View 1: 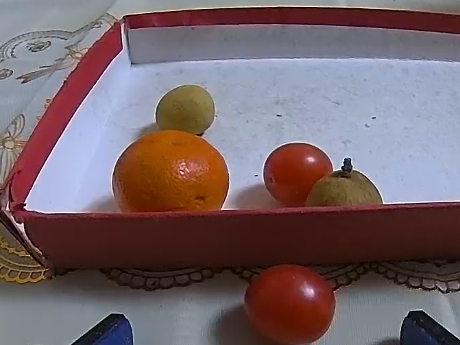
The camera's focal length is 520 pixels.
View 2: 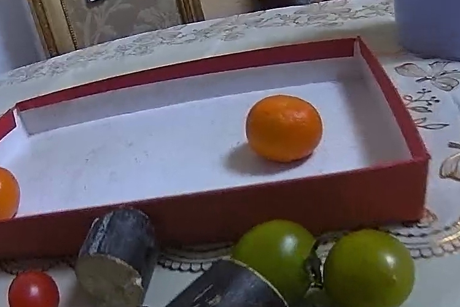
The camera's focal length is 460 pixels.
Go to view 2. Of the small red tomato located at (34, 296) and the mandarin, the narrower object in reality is the small red tomato.
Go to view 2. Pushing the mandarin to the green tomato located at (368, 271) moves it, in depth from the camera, closer
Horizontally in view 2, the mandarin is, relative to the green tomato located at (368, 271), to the left.
